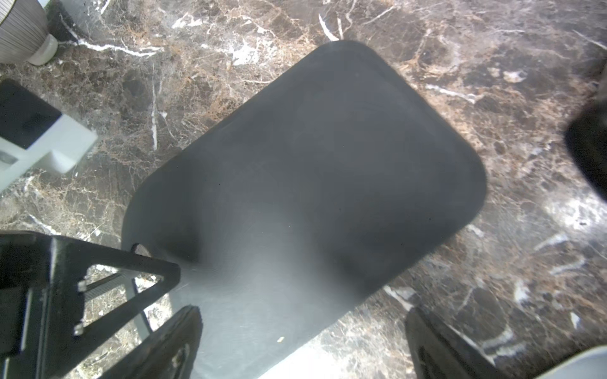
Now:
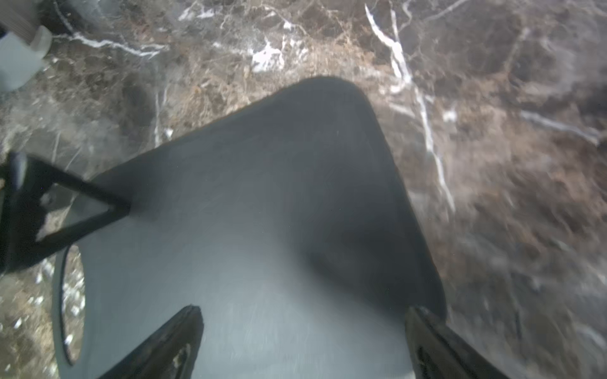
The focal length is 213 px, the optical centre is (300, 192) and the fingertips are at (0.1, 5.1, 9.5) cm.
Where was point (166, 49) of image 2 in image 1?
[161, 50]
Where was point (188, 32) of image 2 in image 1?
[180, 36]
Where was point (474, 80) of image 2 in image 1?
[395, 65]
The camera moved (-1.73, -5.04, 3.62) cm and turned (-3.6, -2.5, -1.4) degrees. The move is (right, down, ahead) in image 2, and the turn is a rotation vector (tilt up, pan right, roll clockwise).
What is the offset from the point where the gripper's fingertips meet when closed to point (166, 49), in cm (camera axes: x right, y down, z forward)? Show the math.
In image 1: (161, 50)
Lens distortion: small, but non-square pixels can throw off triangulation
Depth ≈ 21.9 cm
Right of the camera ≈ -13.8 cm
Down from the camera ≈ -13.9 cm
Offset = (right, down, depth) - fingertips = (-13.8, -13.9, 21.9) - (0.1, 5.1, 9.5) = (-13.9, -19.0, 12.4) cm
Is that point where the fingertips would close? no
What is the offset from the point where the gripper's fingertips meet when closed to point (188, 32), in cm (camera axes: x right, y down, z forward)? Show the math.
In image 1: (180, 36)
Lens distortion: small, but non-square pixels can throw off triangulation
Depth ≈ 21.5 cm
Right of the camera ≈ -11.3 cm
Down from the camera ≈ -15.2 cm
Offset = (right, down, depth) - fingertips = (-11.3, -15.2, 21.5) - (0.1, 5.1, 9.5) = (-11.4, -20.3, 12.0) cm
Is that point where the fingertips would close? no
